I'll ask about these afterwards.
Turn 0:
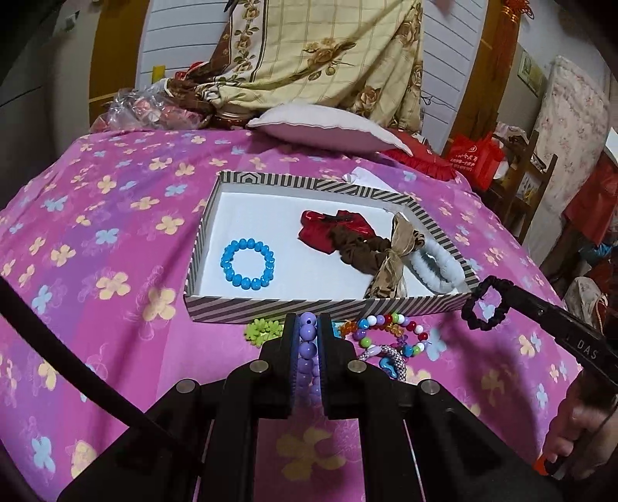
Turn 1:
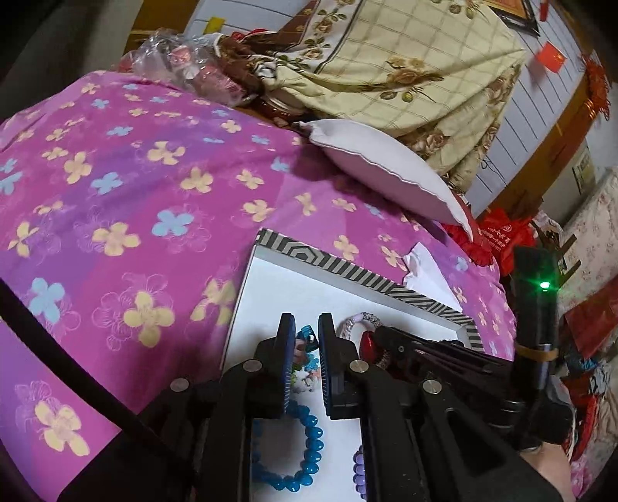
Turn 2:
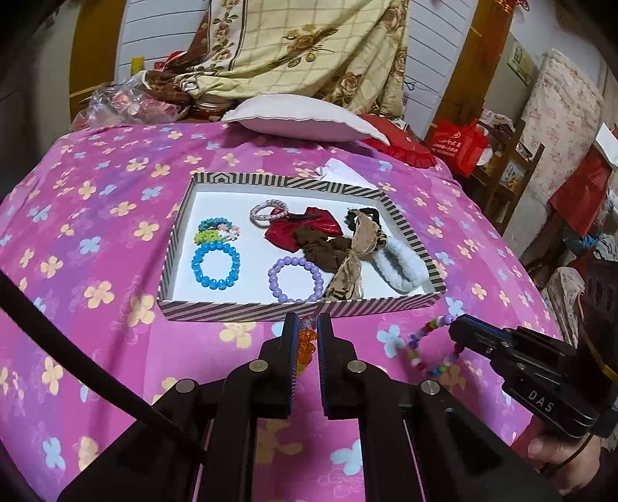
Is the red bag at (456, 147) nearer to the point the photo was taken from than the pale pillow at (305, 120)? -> nope
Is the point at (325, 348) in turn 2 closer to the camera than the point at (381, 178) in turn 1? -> yep
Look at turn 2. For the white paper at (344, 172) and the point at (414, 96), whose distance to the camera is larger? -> the point at (414, 96)
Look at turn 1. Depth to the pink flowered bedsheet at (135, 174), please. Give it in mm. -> approx. 195 millimeters
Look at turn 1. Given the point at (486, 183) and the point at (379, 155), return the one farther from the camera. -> the point at (486, 183)
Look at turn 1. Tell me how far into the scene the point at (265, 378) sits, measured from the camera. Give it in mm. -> approx. 71 millimeters
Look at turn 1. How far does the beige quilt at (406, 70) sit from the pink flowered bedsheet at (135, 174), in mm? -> approx. 846 millimeters
